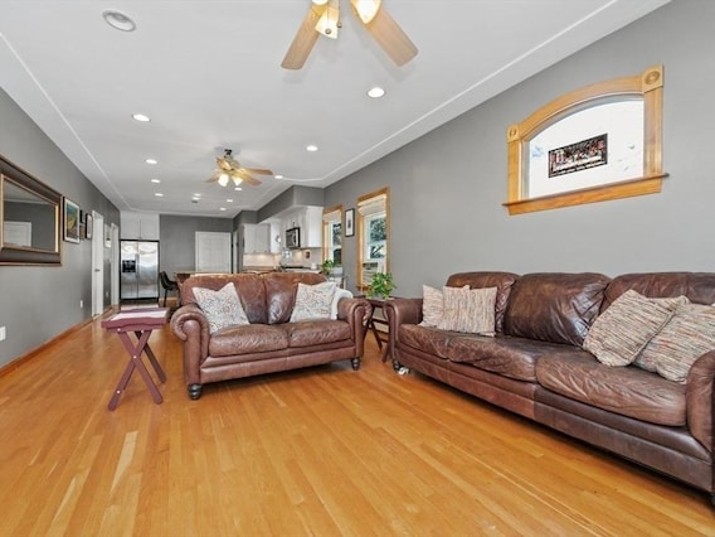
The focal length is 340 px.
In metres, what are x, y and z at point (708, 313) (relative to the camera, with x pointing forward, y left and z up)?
(1.74, -1.70, -0.22)

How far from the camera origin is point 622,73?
2.50 metres

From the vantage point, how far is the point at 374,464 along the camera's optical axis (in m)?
1.78

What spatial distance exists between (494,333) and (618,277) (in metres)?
0.92

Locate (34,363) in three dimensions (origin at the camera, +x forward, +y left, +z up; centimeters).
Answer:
(338, 335, -98)

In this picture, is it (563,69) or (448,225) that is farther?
(448,225)

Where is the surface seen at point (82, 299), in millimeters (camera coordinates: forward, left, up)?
(5438, 4568, -511)

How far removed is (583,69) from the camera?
2.71 m

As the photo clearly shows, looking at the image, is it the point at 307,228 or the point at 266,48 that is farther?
the point at 307,228

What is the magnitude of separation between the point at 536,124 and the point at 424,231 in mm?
1654

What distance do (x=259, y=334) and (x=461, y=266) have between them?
2.26 meters

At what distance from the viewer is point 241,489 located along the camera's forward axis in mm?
1554

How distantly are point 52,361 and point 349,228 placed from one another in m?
4.31

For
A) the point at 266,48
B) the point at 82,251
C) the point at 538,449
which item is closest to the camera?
the point at 538,449

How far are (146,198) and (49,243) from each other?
410 centimetres

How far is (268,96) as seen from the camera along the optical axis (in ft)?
10.6

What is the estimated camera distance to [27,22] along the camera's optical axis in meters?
2.15

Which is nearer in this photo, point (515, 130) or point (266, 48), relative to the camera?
point (266, 48)

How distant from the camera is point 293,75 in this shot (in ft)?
9.51

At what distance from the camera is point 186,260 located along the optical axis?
10510 mm

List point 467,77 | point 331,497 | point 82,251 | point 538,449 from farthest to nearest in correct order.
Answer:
point 82,251
point 467,77
point 538,449
point 331,497

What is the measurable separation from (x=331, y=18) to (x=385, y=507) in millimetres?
2378

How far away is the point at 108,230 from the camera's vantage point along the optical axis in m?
7.69
